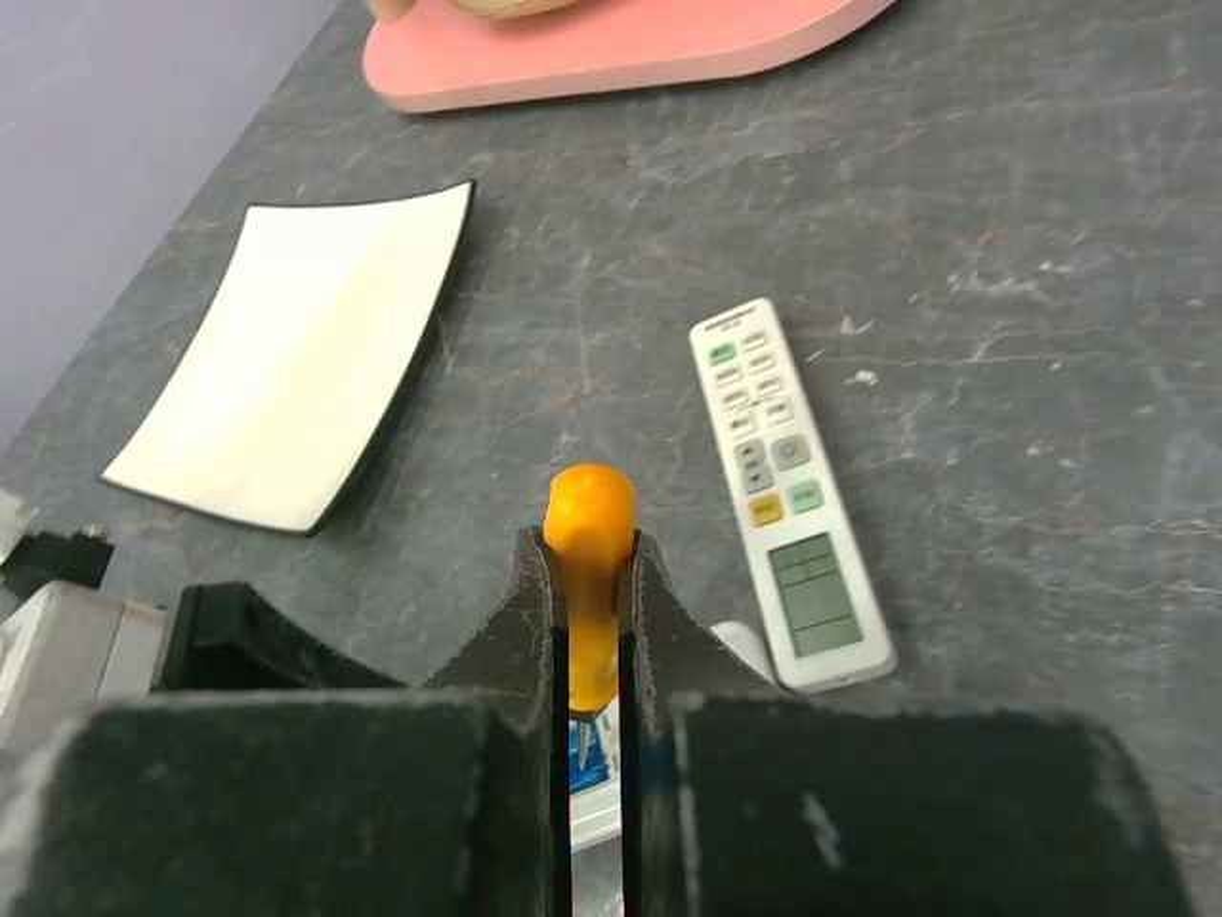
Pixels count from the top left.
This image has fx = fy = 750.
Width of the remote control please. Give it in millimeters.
~35 millimeters
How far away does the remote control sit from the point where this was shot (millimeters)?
~235 millimeters
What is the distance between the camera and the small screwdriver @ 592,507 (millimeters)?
~126 millimeters
